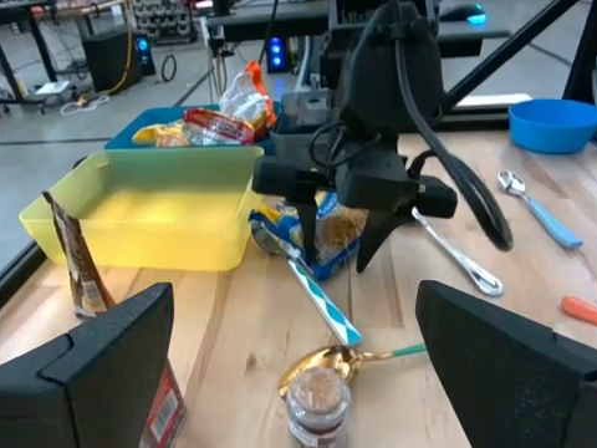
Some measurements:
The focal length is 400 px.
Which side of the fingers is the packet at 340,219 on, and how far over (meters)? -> right by 0.08 meters
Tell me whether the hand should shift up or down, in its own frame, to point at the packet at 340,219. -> down
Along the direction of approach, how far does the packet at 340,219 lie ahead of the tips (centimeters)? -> roughly 32 centimeters
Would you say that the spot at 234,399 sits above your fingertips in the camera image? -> no
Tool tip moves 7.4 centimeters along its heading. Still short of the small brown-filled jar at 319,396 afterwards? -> yes
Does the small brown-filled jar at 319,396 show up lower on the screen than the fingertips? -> yes
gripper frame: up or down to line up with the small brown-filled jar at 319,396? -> down
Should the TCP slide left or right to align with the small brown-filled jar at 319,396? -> right
